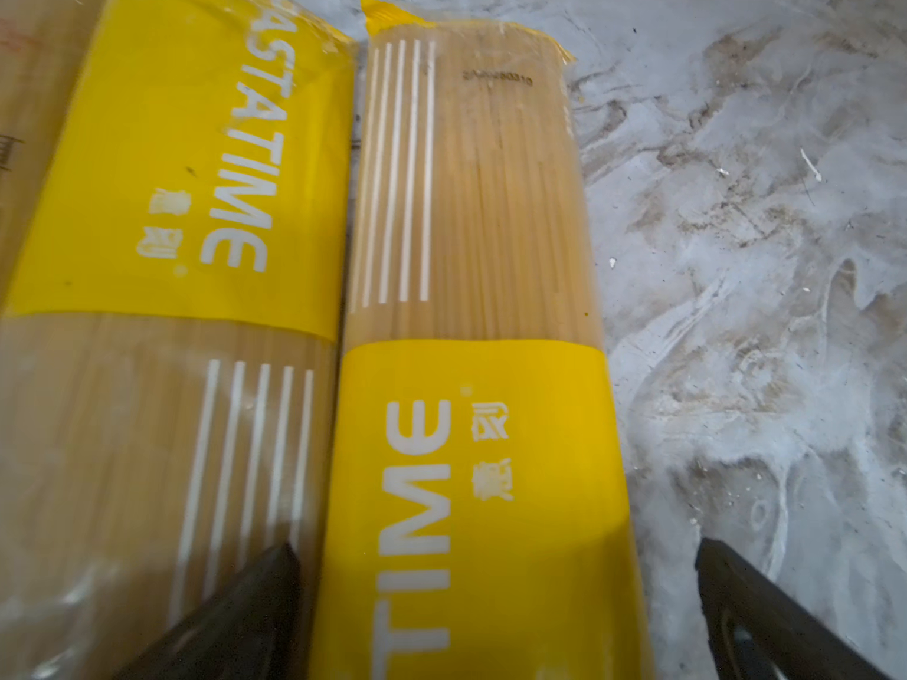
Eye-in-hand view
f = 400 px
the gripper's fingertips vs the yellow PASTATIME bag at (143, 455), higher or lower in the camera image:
lower
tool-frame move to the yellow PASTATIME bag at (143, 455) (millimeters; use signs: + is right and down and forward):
[-77, -29, 7]
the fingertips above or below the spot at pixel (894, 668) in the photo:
above
